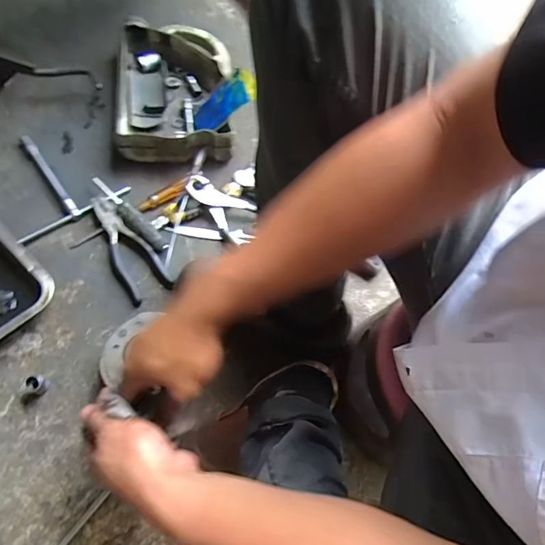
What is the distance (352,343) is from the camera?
24.05 inches

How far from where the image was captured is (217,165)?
797 millimetres

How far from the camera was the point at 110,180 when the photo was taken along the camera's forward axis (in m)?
0.737

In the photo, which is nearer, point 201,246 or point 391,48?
point 391,48

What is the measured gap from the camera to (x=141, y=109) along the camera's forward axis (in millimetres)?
786

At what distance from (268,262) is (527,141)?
18.1 cm

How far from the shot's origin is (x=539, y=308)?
248 millimetres

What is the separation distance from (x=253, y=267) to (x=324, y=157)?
9.7cm

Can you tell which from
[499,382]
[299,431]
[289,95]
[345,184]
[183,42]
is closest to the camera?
[499,382]

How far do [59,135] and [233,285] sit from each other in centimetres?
66.2

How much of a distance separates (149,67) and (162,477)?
2.653ft

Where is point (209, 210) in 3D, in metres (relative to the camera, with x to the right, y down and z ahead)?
(-0.111, -0.110, 0.723)

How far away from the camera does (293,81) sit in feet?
1.197

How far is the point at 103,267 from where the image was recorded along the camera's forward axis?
0.674 meters

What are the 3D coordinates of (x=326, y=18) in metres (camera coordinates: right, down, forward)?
(0.041, -0.192, 0.312)

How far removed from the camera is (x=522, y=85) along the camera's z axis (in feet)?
0.724

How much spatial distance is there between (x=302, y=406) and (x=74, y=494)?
336mm

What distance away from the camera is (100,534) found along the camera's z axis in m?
0.529

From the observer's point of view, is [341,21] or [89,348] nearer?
[341,21]

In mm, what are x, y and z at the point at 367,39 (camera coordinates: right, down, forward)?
(72, -176, 311)

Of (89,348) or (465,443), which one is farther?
(89,348)

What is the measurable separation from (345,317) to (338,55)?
34.3 centimetres

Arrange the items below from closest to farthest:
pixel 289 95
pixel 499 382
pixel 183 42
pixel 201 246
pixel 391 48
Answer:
1. pixel 499 382
2. pixel 391 48
3. pixel 289 95
4. pixel 201 246
5. pixel 183 42
